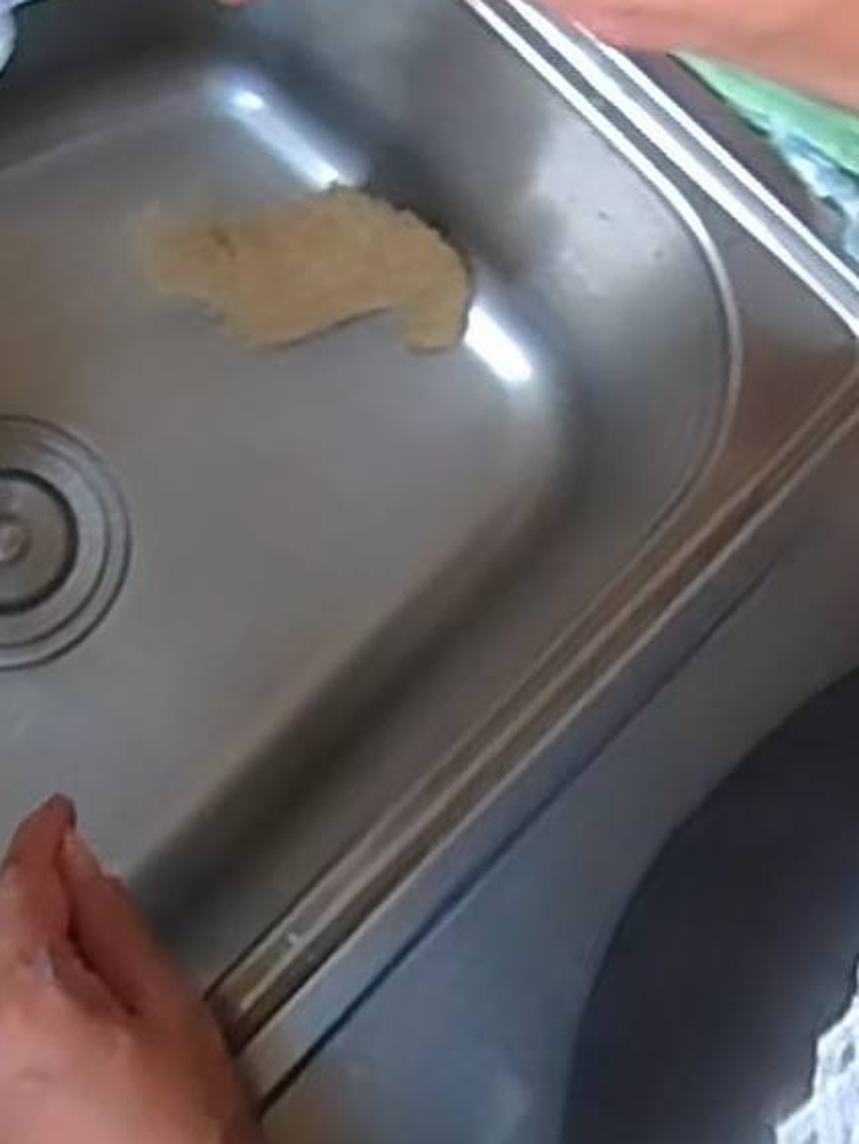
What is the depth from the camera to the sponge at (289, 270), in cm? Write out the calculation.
Edge pixels: (147, 268), (471, 276)
True span across the view ≈ 14.4 cm
Apparent span = √((471 - 147)² + (276 - 268)²) = 324 px
Focal length ≈ 1460 px
Distance from the camera = focal length × true span / apparent span = 1460 × 14.4 / 324 = 64.9 cm
